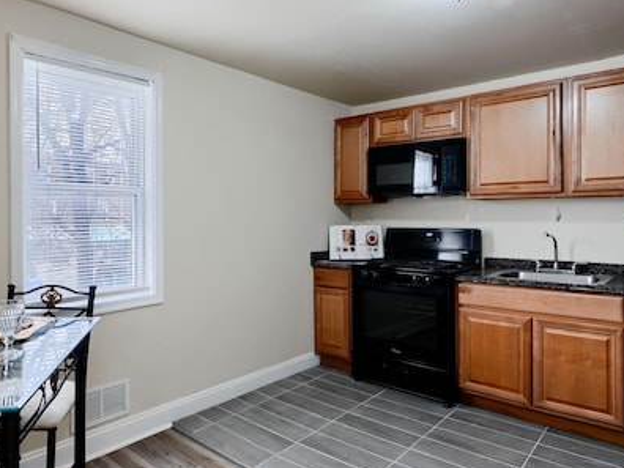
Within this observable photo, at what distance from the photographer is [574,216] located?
3603 mm

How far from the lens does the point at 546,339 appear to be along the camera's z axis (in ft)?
10.2

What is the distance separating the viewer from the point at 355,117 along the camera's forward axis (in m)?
4.18

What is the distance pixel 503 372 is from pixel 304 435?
4.46 ft

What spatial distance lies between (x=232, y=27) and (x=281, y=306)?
84.7 inches

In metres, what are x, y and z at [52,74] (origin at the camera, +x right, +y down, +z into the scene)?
(-1.37, -0.84, 2.26)

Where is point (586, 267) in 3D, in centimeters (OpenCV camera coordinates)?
(186, 22, 355)

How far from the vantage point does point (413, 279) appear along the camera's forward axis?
3.53 m

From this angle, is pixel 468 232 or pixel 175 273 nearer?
pixel 175 273

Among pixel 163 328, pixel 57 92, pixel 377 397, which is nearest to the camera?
pixel 57 92

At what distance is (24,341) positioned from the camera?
60.7 inches

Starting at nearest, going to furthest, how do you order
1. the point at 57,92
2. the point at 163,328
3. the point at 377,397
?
the point at 57,92
the point at 163,328
the point at 377,397

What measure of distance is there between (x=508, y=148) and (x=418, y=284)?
114 centimetres

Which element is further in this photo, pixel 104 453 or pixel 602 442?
pixel 602 442

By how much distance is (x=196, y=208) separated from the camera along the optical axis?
303cm

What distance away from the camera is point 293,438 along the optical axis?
9.21ft

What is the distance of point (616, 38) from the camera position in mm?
2983

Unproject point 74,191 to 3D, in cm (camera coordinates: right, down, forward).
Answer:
(-130, -23, 238)

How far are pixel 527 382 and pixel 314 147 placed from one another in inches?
91.5

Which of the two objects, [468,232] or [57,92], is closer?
[57,92]

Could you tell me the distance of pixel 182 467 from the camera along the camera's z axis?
95.3 inches

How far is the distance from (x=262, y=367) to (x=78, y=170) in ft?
6.73

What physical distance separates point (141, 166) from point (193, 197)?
42 cm
